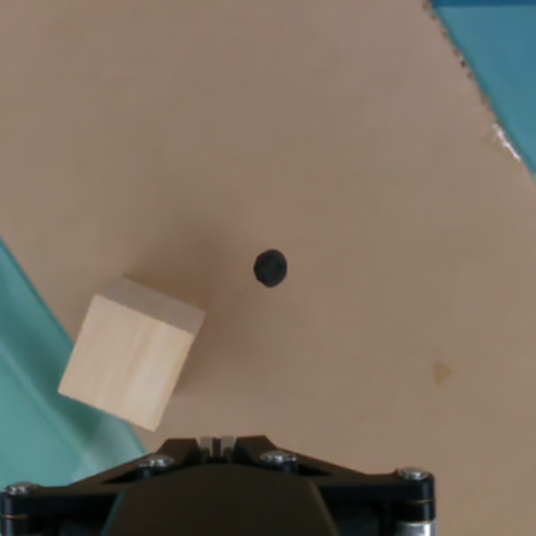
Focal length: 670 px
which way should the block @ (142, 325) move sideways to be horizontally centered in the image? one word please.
right
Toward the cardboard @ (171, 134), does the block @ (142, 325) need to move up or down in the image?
up
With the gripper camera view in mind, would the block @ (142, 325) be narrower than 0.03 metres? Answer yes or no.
no
